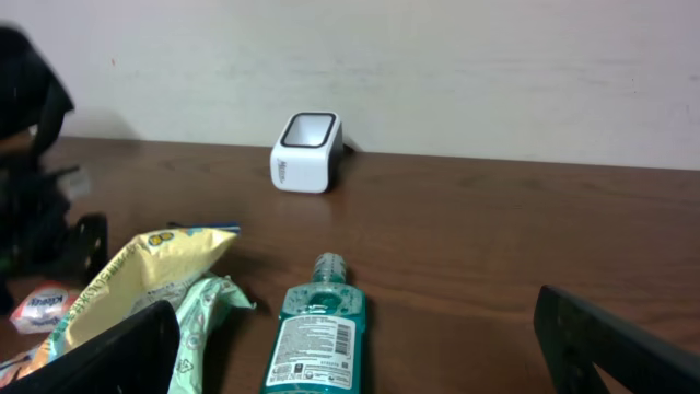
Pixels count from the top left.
what is distance of pixel x=360, y=362 to the camera
A rough figure will do. Tell me briefly.
Answer:
Looks like 25 centimetres.
What distance is there between pixel x=517, y=124 and pixel x=188, y=371? A rough figure will do. Tell me briefly.
Answer:
Around 52 centimetres, point to point.
Does the camera see pixel x=188, y=371 from a shorter distance than pixel x=517, y=124?
Answer:
Yep.
Estimate how far from the lens pixel x=19, y=122 is. A rough figure will do. Tell me briefly.
Answer:
Close to 24 centimetres.
What depth would a depth sensor at the camera report for pixel x=280, y=64? A rough figure will do. Tell me briefly.
Answer:
60 centimetres from the camera.
Identify whichever of pixel x=127, y=352 and pixel x=491, y=326 lies farther from the camera. Tell me briefly.
Answer:
Pixel x=491, y=326, it's more distant.
How distant is pixel x=491, y=326 from pixel x=360, y=362? A rough figure will do. Tell me briefly.
Answer:
Looks like 12 centimetres.
